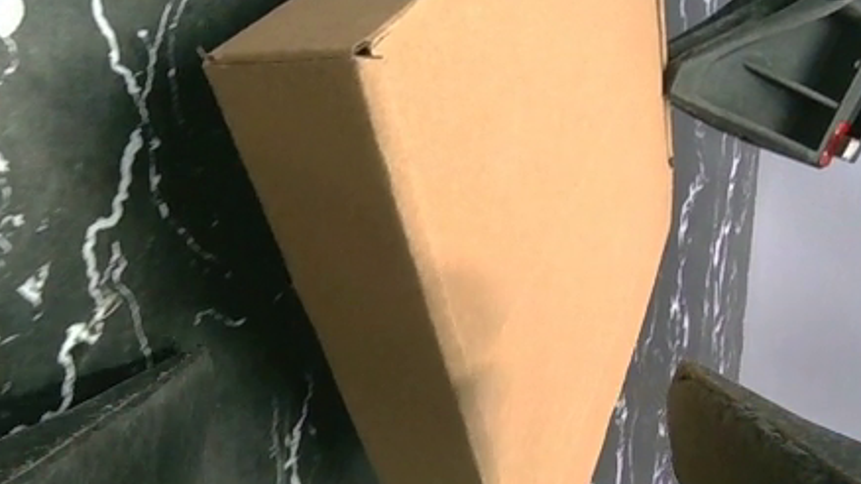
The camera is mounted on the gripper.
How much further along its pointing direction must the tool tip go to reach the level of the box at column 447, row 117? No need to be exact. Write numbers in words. three centimetres
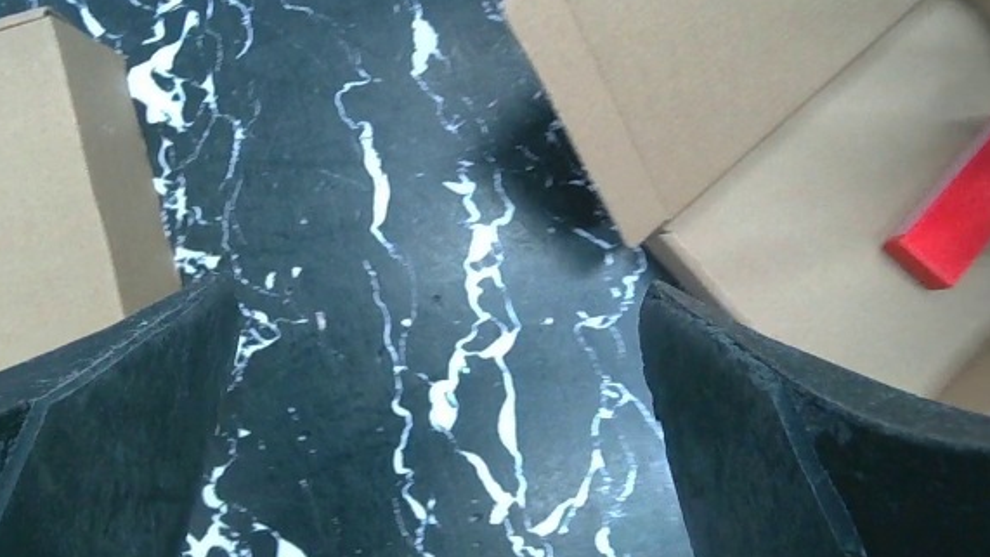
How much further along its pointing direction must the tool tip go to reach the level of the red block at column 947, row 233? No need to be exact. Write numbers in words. nine centimetres
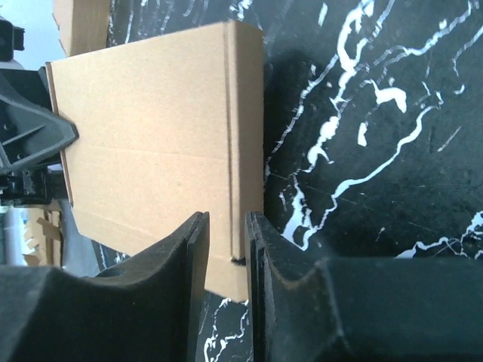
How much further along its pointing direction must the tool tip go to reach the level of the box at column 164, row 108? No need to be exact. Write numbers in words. seven centimetres
